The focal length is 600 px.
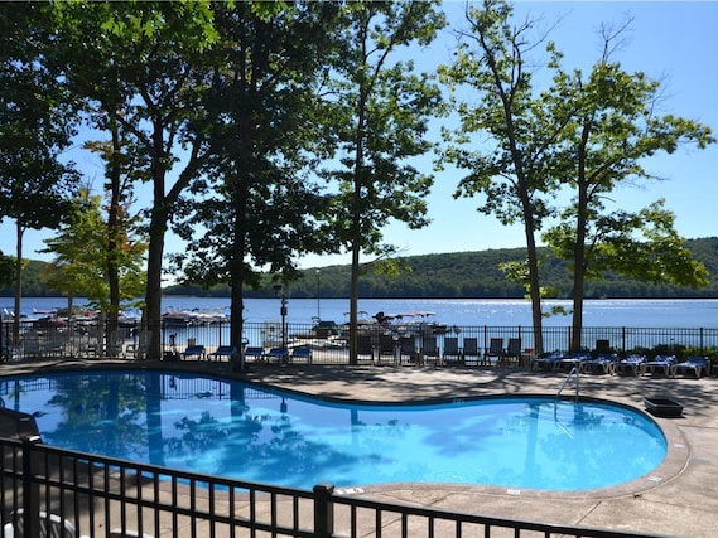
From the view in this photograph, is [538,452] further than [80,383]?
No

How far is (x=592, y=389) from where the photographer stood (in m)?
16.0

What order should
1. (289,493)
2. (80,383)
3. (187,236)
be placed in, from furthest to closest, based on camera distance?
(187,236)
(80,383)
(289,493)

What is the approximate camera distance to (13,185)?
21284 millimetres

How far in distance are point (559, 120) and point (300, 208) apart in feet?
38.4

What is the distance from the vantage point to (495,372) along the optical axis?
20397mm

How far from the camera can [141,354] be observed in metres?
23.7

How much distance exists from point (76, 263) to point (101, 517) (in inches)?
930

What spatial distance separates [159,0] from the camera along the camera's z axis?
8.57 metres

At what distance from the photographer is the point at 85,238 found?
88.3ft

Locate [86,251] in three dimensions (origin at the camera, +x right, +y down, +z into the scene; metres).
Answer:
(-12.36, -0.80, 27.19)

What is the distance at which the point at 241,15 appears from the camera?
76.9 ft

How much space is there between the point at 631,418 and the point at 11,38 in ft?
56.7

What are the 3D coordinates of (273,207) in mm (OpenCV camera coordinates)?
(-3538, -2550, 24691)

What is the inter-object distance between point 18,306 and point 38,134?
11711 mm

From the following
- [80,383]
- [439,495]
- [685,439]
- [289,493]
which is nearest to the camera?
[289,493]

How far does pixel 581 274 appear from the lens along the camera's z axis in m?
25.6

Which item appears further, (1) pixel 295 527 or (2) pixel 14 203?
(2) pixel 14 203

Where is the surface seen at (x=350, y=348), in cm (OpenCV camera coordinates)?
(-35, 320, 2411)

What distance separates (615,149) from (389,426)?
17.6 m

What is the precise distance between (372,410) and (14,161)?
619 inches

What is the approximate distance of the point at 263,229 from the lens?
24130mm

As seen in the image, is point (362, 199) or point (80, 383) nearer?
point (80, 383)
